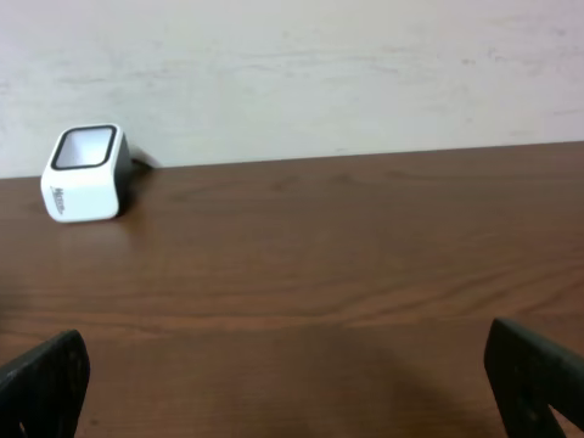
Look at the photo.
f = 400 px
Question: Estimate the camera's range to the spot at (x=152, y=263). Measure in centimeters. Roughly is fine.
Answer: 40 cm

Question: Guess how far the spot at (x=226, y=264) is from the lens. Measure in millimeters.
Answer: 389 mm

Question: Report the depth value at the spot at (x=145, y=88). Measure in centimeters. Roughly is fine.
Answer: 54 cm

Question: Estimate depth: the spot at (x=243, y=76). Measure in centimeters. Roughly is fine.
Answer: 54 cm

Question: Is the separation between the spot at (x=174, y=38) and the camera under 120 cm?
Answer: Yes

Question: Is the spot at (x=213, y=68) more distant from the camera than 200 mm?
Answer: Yes

